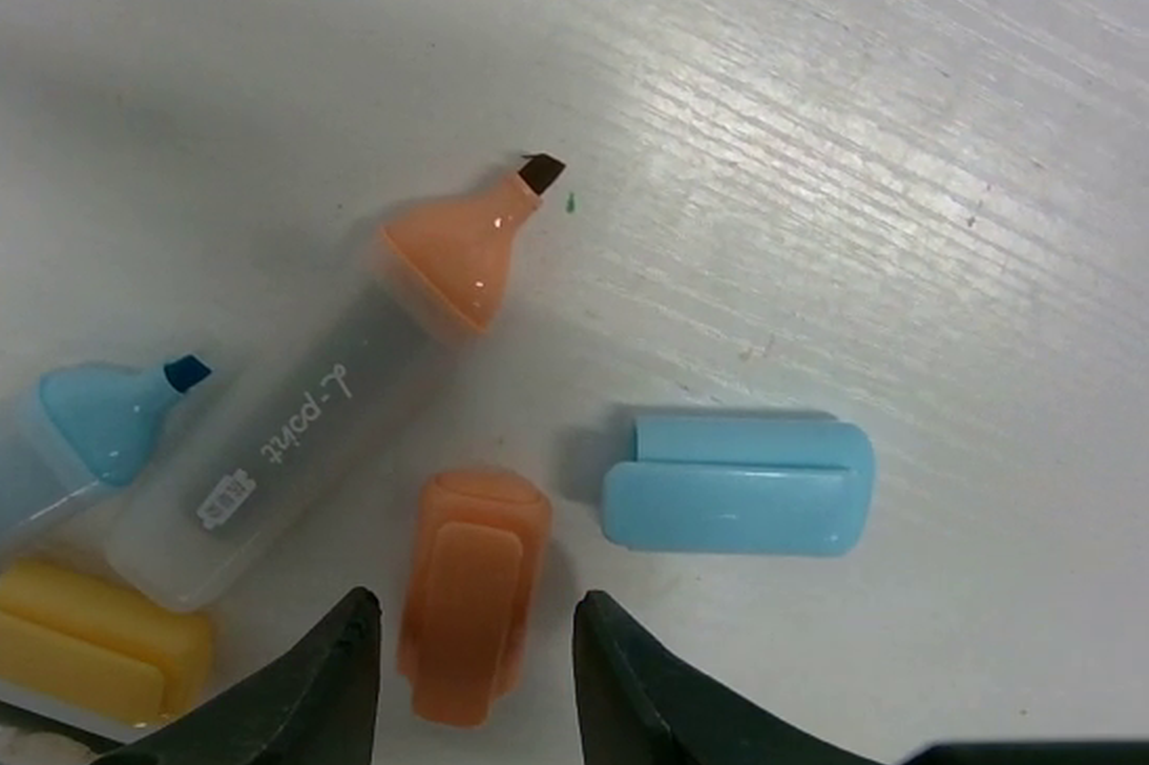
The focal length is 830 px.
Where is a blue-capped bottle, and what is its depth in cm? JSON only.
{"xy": [40, 457], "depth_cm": 13.9}
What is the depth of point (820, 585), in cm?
15.2
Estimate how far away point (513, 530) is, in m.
0.138
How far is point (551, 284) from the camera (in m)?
0.135
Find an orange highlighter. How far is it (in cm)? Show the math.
Pixel: (269, 450)
Endpoints: (143, 589), (548, 158)
Span in pixels = √((548 − 143)² + (589 − 158)²) = 591 px
Real span ≈ 10.2 cm
Depth = focal length × real span ÷ span in pixels = 830 × 10.2 ÷ 591 = 14.3 cm
